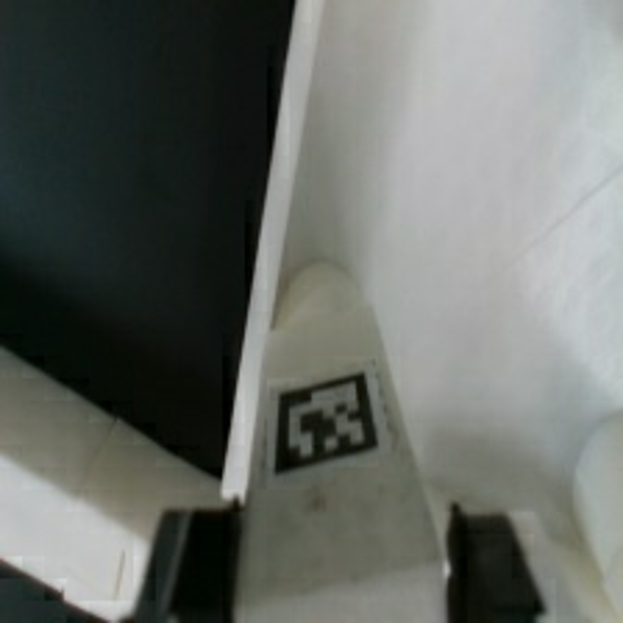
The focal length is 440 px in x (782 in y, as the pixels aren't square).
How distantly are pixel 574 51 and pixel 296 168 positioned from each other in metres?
0.088

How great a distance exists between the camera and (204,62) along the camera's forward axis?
0.134 metres

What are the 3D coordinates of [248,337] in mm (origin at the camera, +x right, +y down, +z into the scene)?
(-18, 5, 121)

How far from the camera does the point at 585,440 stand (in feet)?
0.522

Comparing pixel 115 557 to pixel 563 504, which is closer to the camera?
pixel 115 557

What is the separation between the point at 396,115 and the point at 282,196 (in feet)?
0.146

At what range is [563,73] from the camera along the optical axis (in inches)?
5.35

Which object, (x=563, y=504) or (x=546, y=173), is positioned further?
(x=563, y=504)

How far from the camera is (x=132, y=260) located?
0.476 ft

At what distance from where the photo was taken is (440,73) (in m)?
0.134

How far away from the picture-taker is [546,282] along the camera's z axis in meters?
0.148

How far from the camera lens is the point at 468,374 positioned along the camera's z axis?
153 mm

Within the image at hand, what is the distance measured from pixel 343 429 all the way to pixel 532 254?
0.098m

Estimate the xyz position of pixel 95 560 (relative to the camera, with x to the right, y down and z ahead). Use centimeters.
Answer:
(-6.5, 4.2, 13.1)

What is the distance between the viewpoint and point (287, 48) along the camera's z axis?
0.440 feet

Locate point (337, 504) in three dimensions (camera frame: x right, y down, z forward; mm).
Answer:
(3, 17, 66)

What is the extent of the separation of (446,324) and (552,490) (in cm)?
5.6

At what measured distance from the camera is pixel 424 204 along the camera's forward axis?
14.1 cm

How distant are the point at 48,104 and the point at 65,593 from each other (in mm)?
84

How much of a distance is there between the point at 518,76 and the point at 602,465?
0.084 meters

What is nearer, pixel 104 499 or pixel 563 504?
pixel 104 499
